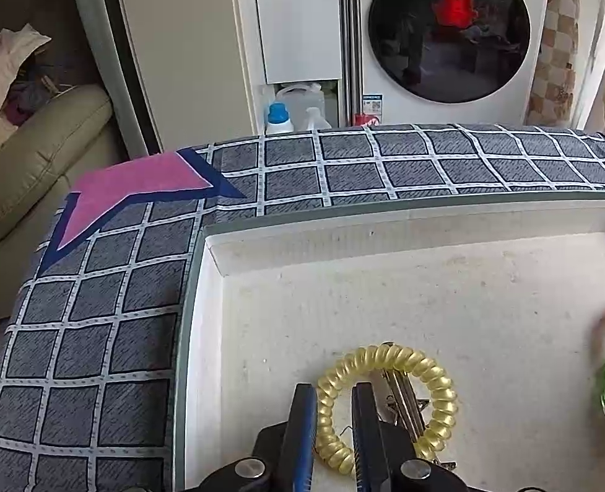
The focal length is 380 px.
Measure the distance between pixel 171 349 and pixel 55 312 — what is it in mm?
101

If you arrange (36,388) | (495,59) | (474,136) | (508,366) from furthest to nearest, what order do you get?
(495,59) → (474,136) → (36,388) → (508,366)

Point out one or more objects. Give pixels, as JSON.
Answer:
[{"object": "yellow coil", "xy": [385, 409]}]

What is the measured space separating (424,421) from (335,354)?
5.0cm

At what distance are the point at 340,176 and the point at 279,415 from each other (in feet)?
0.568

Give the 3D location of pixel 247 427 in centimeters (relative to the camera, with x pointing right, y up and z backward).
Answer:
(-2.4, -7.3, -14.4)

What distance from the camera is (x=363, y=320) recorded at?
175 mm

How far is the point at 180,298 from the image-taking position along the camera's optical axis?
20.1 cm

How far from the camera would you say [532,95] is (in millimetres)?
1087

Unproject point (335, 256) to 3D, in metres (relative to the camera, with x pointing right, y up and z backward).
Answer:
(0.018, -0.006, -0.201)

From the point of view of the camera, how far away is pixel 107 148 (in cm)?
88.7

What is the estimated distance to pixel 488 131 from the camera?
299mm

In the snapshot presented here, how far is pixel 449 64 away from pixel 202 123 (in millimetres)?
727

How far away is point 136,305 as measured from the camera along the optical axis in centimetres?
20.2

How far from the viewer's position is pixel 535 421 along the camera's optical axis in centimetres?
12.6

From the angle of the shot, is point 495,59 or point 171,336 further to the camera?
point 495,59

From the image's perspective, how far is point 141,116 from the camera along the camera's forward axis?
34.97 inches

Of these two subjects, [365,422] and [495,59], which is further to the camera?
[495,59]
